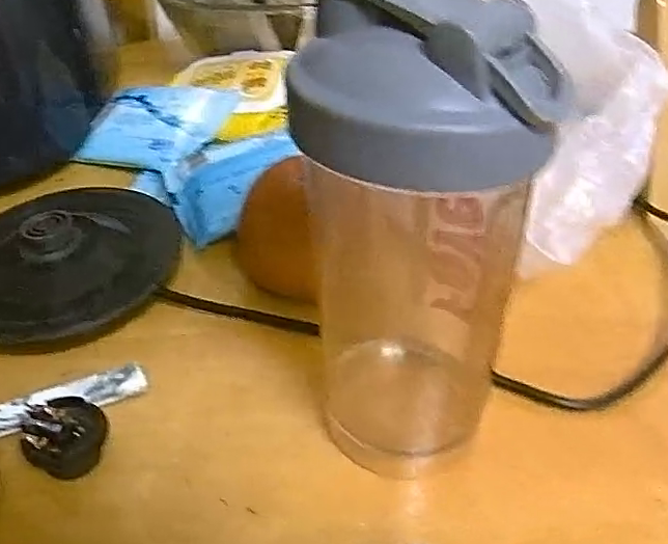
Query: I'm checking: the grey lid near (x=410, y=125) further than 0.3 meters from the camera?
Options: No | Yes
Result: No
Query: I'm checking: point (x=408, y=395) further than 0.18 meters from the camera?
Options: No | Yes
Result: Yes
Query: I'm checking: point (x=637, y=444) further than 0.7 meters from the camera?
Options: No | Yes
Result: No
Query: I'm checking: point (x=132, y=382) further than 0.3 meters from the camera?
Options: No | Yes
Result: Yes
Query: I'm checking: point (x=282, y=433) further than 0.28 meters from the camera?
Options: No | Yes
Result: Yes
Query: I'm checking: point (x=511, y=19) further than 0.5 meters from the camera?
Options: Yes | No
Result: No
